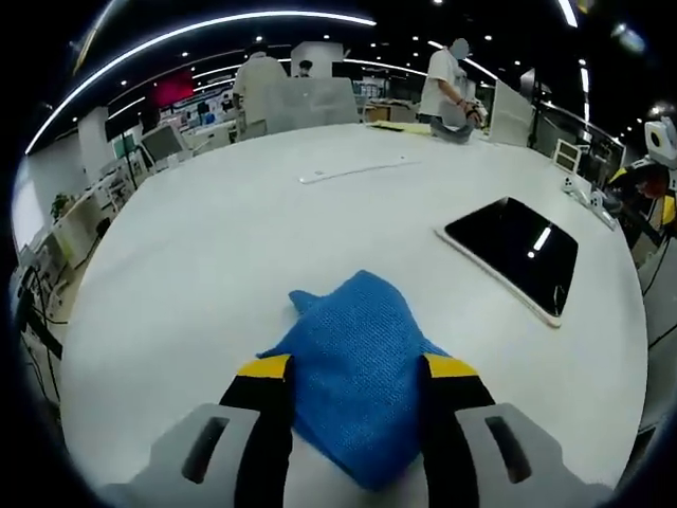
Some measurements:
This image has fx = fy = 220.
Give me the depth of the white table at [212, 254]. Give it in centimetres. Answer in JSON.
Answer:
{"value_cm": 21.2}
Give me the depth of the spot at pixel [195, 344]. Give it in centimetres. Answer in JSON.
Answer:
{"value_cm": 13.3}
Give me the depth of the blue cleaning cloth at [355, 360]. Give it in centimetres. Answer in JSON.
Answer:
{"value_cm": 10.0}
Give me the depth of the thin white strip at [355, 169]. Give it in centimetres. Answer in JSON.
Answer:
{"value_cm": 38.4}
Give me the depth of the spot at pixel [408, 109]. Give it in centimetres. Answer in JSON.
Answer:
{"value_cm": 385.1}
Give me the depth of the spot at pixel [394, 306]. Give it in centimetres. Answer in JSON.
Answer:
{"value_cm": 12.1}
